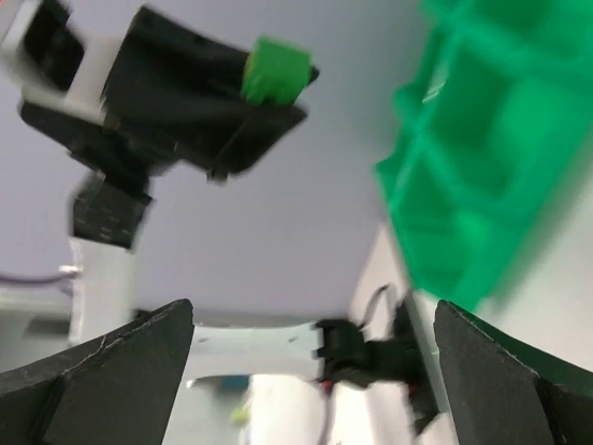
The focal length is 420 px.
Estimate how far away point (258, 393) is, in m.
2.76
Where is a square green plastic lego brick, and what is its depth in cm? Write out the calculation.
Position in the image: (277, 67)
Endpoints: (246, 67), (309, 77)
Span in the image = √((309 - 246)² + (77 - 67)²) = 64 px
Real span ≈ 3.7 cm
Depth = focal length × real span / span in the image = 420 × 3.7 / 64 = 24.3 cm
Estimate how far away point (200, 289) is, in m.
0.91
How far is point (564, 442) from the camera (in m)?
0.07
